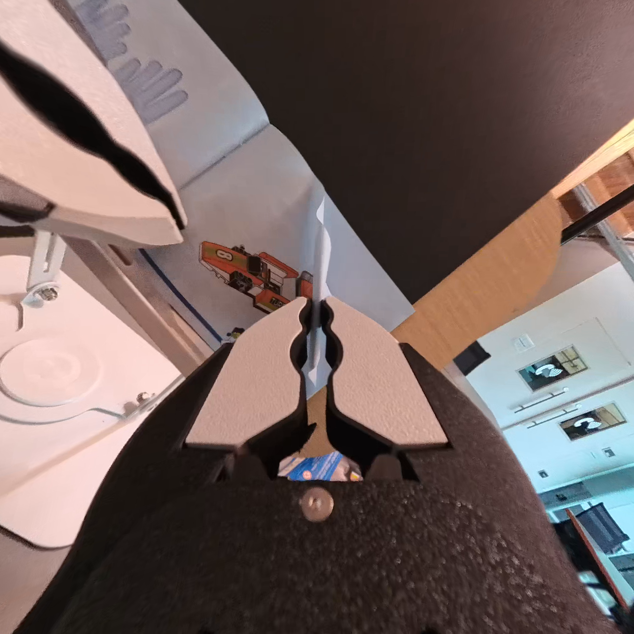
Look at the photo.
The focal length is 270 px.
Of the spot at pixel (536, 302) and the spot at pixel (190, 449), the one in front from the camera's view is the spot at pixel (190, 449).
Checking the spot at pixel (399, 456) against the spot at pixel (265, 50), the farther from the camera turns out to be the spot at pixel (265, 50).
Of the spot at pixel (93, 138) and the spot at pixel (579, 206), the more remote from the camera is the spot at pixel (579, 206).
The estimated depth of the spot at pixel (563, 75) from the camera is one hundred sixty millimetres.
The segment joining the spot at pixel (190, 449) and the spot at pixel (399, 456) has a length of forty-nine millimetres.
